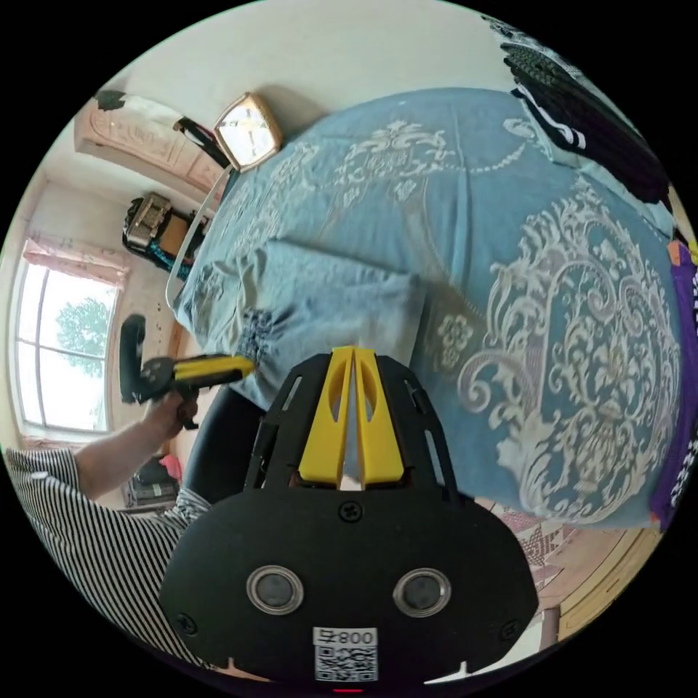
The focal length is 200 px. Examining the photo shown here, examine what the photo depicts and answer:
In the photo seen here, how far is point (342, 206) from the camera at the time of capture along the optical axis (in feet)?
1.503

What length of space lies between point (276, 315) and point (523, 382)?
472 millimetres

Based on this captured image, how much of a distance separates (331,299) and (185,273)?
382.7cm

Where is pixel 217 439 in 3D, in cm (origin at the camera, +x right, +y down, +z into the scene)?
(-37.7, 23.3, 46.3)

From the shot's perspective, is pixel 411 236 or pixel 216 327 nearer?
pixel 411 236

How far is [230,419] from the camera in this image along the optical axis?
48.7 cm

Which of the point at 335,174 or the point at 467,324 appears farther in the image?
the point at 335,174

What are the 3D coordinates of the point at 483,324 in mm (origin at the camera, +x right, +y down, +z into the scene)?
(199, -46, 273)

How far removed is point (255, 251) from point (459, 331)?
63.7cm

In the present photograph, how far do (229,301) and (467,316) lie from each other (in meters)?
0.740

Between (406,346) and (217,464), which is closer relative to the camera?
(406,346)

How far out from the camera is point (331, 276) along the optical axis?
0.400 meters

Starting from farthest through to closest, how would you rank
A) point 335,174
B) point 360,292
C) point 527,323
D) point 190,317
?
point 190,317, point 335,174, point 360,292, point 527,323

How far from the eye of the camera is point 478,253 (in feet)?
0.941

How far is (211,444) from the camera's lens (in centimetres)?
45.4

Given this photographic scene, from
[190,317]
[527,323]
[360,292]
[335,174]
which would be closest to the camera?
[527,323]

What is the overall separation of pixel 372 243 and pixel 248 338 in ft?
1.180

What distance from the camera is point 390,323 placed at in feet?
0.989

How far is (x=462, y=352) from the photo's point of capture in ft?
0.928

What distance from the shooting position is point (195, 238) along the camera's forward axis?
221.5 cm

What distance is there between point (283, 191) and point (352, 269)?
2.025 feet

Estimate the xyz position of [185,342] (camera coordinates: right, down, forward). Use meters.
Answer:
(-3.103, -0.238, 3.008)

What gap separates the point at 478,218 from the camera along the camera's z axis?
0.951ft
